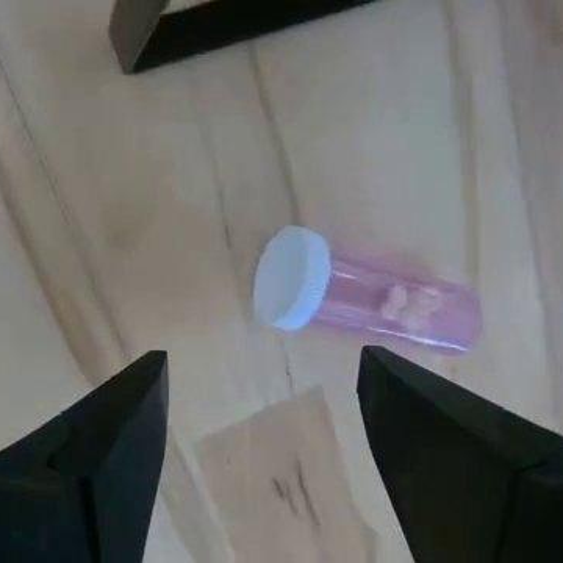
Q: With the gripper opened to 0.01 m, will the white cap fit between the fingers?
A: nope
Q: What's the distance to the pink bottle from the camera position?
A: 0.155 m
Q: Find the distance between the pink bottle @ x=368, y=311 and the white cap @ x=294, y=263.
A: 0.030 m
